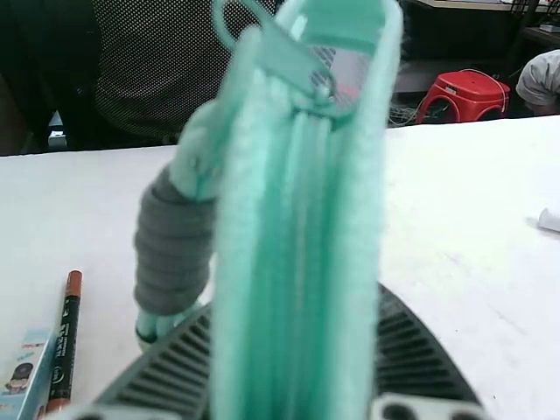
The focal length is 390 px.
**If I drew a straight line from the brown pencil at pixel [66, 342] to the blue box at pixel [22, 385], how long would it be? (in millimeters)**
33 millimeters

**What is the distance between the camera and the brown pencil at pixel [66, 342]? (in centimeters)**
24.9 centimeters

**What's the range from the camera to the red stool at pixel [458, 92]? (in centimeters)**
166.7 centimeters

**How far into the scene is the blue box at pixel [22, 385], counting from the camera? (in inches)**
8.7 inches

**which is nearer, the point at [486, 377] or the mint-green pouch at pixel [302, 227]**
The mint-green pouch at pixel [302, 227]

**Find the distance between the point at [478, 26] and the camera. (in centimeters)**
189.4 centimeters

